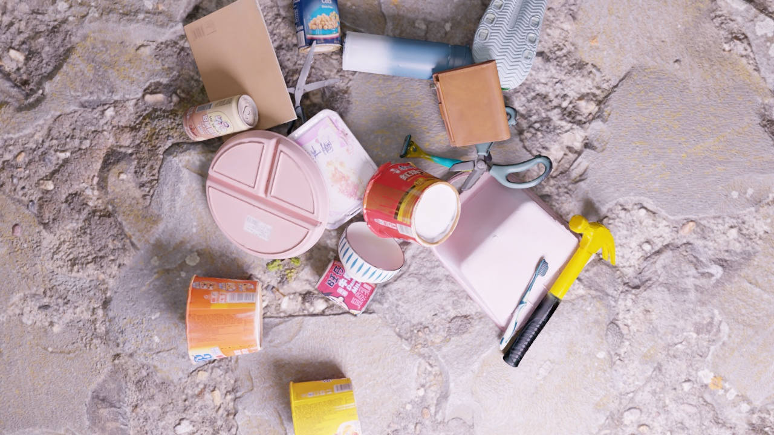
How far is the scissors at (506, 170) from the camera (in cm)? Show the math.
Edge pixels: (449, 169), (516, 121)
True size parallel to the image plane: about 13.8 cm
Size in the image = sqrt((516 - 449)^2 + (169 - 121)^2) = 82 px
Focal length: about 550 px
Depth = focal length * true size / size in the image = 550 * 13.8 / 82 = 92.6 cm
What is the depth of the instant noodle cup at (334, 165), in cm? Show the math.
Edge pixels: (316, 113), (358, 213)
True size parallel to the image plane: about 18.6 cm
Size in the image = sqrt((358 - 316)^2 + (213 - 113)^2) = 108 px
Depth = focal length * true size / size in the image = 550 * 18.6 / 108 = 94.7 cm
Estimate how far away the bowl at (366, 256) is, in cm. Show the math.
Edge pixels: (340, 237), (399, 271)
True size parallel to the image plane: about 11.6 cm
Size in the image = sqrt((399 - 340)^2 + (271 - 237)^2) = 68 px
Depth = focal length * true size / size in the image = 550 * 11.6 / 68 = 93.8 cm
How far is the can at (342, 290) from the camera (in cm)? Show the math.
Edge pixels: (323, 273), (368, 302)
True size parallel to the image plane: about 9.5 cm
Size in the image = sqrt((368 - 323)^2 + (302 - 273)^2) = 54 px
Depth = focal length * true size / size in the image = 550 * 9.5 / 54 = 96.8 cm
